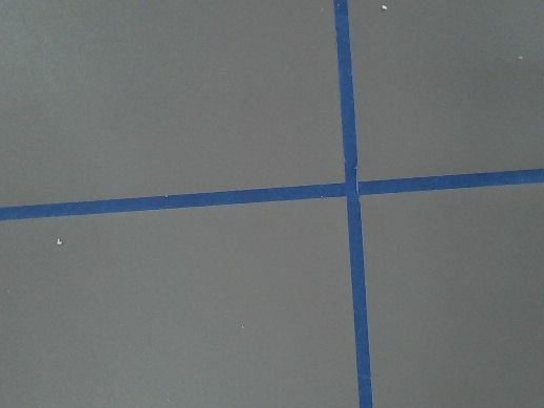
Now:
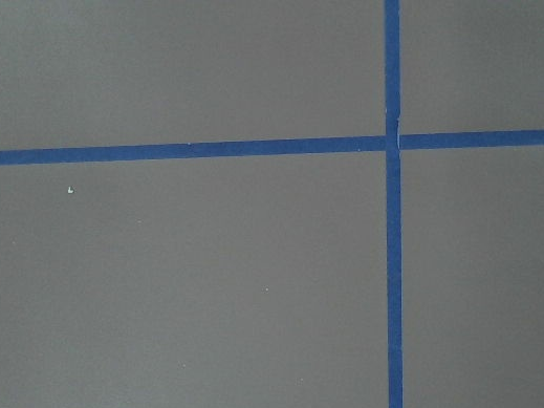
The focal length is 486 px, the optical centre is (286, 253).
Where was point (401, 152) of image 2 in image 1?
[361, 197]
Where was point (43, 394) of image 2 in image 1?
out of view
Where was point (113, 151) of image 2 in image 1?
[98, 205]
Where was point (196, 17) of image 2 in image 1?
[170, 82]
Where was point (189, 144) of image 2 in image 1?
[167, 196]
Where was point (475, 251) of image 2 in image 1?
[433, 285]
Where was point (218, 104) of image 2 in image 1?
[192, 159]
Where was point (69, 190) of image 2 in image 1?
[58, 241]
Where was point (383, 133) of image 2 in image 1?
[343, 181]
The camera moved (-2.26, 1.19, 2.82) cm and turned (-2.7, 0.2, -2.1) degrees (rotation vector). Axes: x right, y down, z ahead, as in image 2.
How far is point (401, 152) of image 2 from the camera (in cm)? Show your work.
Match in image 1: (361, 197)
Lens distortion: small
With the camera's turn undone = (361, 197) rotated by (2.7, -0.2, 2.1) degrees = (362, 176)
Disparity in x = 362 − 401 = -39 px
Pixels from centre = 362 − 286 = 76 px
Depth = (focal length × move right − pixels from centre × move ahead) ÷ disparity = (486 × (-2.26) − 76 × 2.82) ÷ (-39) = (-1098.36 − 214.32) ÷ (-39) = -1312.68 ÷ (-39) = 33.7 cm
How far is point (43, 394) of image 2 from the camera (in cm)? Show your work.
Match in image 1: out of view, so can't triangulate
Estimated depth ≈ 36.5 cm
